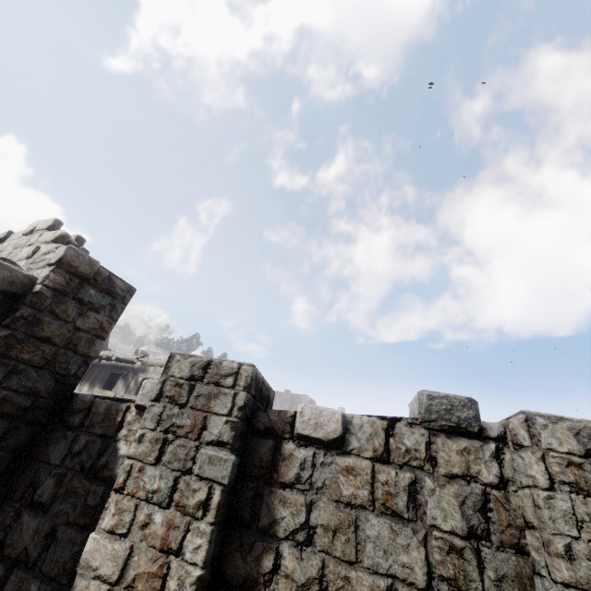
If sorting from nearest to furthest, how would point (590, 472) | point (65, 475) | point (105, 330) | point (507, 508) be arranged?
point (590, 472), point (507, 508), point (65, 475), point (105, 330)

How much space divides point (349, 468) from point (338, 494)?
28 cm

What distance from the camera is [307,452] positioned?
3521 mm

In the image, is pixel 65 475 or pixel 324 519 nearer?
pixel 324 519

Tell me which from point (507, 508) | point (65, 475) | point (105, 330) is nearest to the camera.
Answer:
point (507, 508)

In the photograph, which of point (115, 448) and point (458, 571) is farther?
point (115, 448)

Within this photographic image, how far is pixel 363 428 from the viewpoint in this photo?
11.7 ft

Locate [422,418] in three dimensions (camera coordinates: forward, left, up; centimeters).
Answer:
(348, -150, -145)

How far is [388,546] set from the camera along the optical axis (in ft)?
9.66

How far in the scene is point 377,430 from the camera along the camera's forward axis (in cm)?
353

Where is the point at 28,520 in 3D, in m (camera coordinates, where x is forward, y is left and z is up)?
(3.65, 3.30, -2.78)

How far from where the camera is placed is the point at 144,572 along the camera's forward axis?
112 inches

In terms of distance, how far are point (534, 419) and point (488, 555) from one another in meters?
1.35

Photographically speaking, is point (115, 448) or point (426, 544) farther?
point (115, 448)

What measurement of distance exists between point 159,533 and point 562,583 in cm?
357

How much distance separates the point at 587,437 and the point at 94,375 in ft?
63.3

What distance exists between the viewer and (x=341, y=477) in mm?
3328

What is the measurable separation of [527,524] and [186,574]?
3.26m

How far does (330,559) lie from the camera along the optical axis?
9.73 ft

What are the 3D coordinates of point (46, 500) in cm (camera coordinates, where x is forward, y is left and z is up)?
(374, 315, -259)

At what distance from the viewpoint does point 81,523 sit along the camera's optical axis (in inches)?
139

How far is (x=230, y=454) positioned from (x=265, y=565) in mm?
1108

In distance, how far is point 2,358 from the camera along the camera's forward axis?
3949mm
